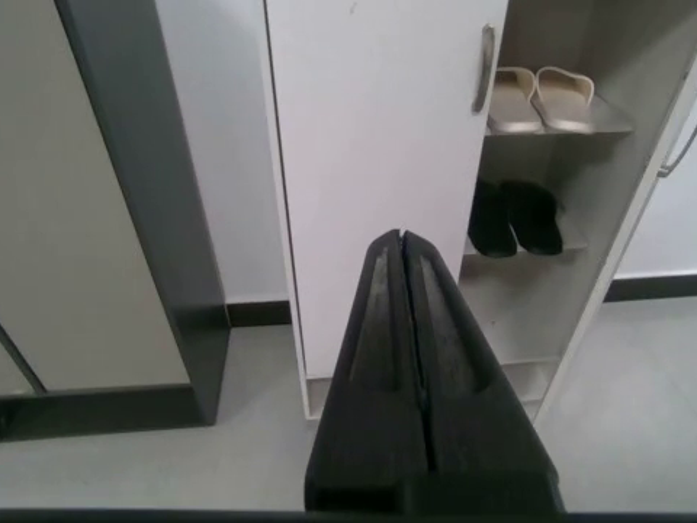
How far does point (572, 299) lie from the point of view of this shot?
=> The camera is 0.720 m from point (572, 299).
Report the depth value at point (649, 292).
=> The depth is 0.998 m.
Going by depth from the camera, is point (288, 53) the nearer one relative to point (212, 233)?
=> yes
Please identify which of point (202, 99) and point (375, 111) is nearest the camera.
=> Closer: point (375, 111)
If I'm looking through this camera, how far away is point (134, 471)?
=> Estimated at 0.736 m.
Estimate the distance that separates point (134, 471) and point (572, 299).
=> 0.734 m
